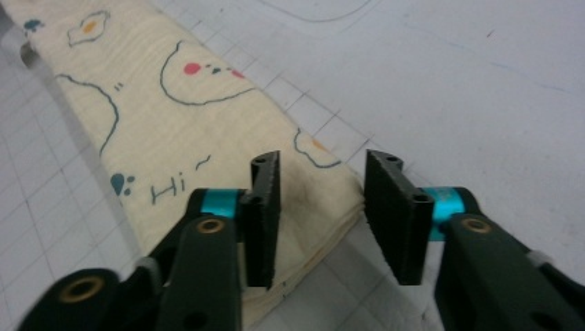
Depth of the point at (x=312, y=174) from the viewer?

96 mm

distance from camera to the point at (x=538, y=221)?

96 mm

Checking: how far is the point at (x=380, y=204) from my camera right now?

84 mm

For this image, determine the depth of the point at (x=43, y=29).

198 mm

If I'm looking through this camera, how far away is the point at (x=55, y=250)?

143 mm

